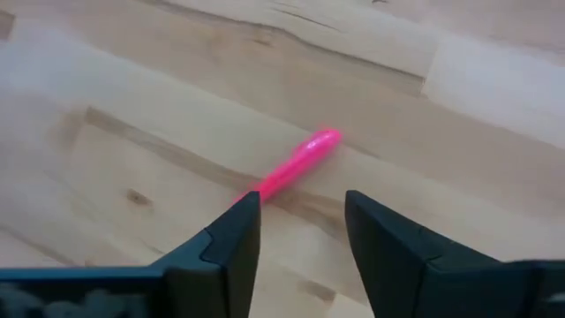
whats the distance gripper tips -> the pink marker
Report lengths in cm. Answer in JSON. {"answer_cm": 7.6}
